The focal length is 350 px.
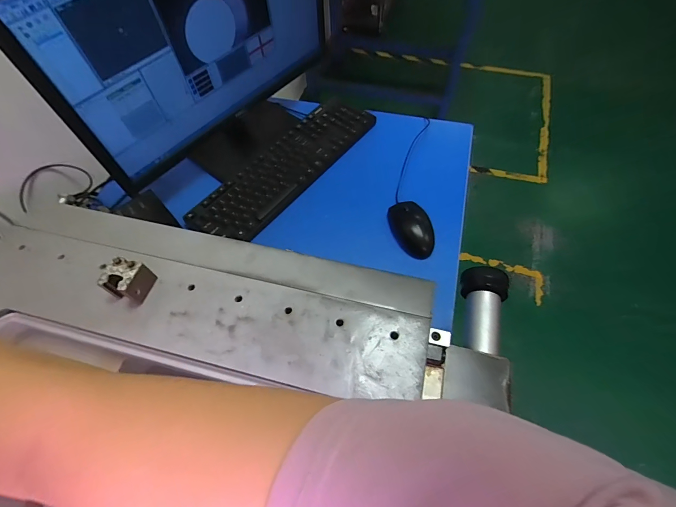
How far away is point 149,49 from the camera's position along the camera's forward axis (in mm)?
474

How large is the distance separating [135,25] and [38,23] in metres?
0.10

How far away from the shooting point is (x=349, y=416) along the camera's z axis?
15.3 cm

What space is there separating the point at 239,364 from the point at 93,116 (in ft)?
1.35

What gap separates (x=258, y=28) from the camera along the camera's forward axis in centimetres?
58.5

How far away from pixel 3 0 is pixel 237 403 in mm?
469

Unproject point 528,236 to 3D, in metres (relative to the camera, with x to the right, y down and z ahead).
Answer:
(0.685, -0.062, 1.246)

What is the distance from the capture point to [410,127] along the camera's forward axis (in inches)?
28.44

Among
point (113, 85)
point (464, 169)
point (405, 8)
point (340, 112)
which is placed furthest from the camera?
point (405, 8)

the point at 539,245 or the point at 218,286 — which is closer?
the point at 218,286

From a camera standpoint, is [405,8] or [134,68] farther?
[405,8]

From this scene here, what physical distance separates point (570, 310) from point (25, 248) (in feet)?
4.90

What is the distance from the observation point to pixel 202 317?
32.0 centimetres

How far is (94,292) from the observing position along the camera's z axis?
0.34 m

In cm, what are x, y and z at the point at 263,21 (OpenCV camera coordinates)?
(-12.5, -39.1, 58.2)

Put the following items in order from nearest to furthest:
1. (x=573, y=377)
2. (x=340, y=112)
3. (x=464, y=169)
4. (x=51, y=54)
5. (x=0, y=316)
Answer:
(x=0, y=316)
(x=51, y=54)
(x=464, y=169)
(x=340, y=112)
(x=573, y=377)

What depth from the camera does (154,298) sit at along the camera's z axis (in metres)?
0.33

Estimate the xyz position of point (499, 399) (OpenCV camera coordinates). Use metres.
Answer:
(0.147, 0.133, 0.314)

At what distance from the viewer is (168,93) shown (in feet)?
1.74

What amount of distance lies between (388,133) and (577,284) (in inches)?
35.33

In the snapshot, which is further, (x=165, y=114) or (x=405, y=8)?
(x=405, y=8)

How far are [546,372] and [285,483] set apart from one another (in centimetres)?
132.6

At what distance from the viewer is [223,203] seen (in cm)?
61.5
